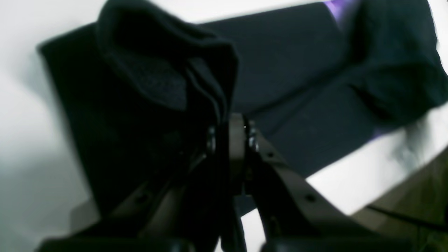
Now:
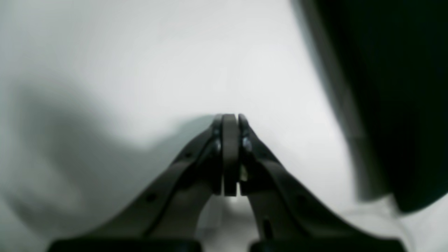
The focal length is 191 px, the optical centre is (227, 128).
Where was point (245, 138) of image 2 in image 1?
on the gripper
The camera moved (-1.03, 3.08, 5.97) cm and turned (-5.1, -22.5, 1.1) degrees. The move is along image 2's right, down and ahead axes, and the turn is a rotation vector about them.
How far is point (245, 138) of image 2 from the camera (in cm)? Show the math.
In image 1: it moves with the camera, so can't triangulate
Estimated depth ~ 9.5 cm
